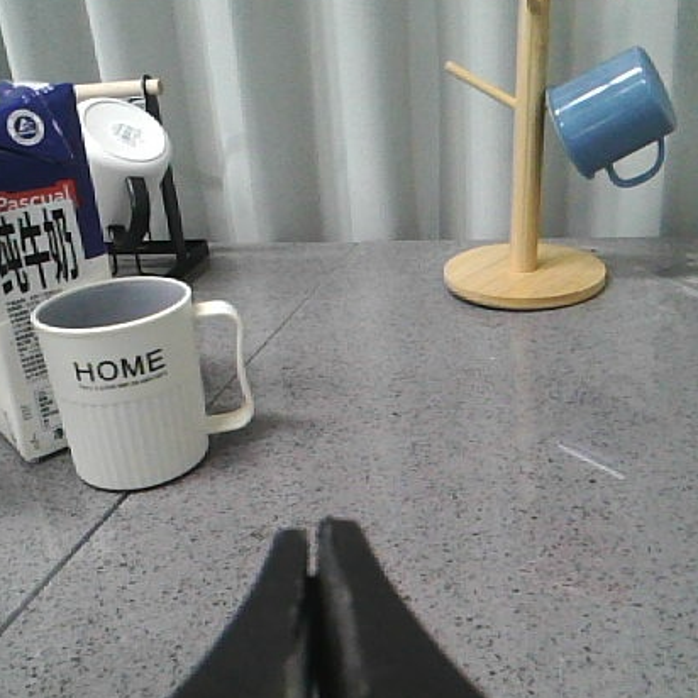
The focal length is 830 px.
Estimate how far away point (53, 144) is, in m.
0.447
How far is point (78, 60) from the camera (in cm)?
87.3
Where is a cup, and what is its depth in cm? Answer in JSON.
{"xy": [119, 337], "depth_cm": 41.1}
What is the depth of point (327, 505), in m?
0.422
